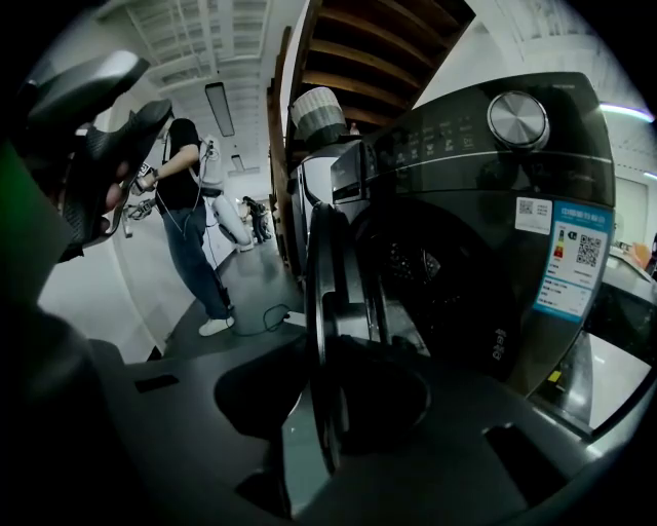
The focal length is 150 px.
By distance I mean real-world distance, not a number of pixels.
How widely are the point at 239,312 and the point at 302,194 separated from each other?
110.5 cm

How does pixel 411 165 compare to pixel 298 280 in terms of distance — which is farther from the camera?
pixel 298 280

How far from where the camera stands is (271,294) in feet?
4.89

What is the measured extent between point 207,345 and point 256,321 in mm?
400

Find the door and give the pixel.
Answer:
(320, 299)

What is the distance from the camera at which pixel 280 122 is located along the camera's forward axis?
4.603 feet

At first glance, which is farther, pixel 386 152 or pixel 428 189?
pixel 386 152

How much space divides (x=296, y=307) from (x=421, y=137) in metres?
1.27

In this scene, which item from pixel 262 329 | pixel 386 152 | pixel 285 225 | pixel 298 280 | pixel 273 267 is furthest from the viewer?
pixel 273 267

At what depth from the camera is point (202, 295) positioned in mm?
892

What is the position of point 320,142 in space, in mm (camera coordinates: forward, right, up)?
(875, -46, 784)

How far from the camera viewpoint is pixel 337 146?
2.382ft

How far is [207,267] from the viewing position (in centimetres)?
91.1

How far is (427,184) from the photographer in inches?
7.32

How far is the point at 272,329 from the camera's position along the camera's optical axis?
1.00 metres

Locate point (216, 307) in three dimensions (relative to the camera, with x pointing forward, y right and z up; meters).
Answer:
(0.972, -0.820, -0.340)

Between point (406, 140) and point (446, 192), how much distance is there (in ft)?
0.35

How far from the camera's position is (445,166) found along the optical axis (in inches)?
6.04
